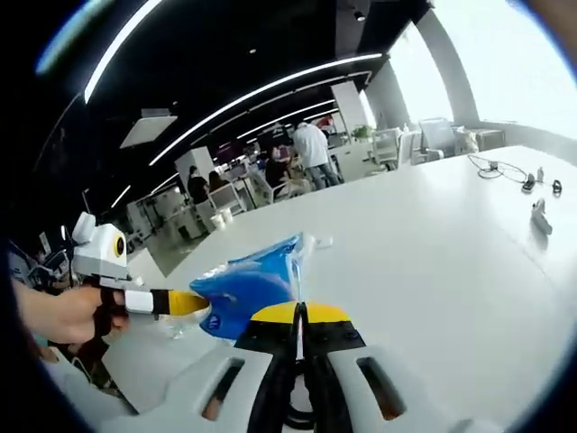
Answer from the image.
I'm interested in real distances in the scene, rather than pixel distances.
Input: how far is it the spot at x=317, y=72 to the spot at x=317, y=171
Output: approx. 3011 millimetres
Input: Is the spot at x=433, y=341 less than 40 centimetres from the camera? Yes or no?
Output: yes
